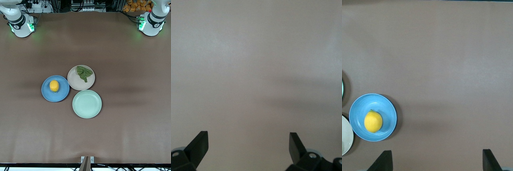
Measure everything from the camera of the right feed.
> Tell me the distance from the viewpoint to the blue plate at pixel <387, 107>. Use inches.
I'd estimate 25 in.
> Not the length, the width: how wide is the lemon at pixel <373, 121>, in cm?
I'd say 7 cm.
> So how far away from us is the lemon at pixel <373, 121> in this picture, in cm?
Approximately 59 cm.
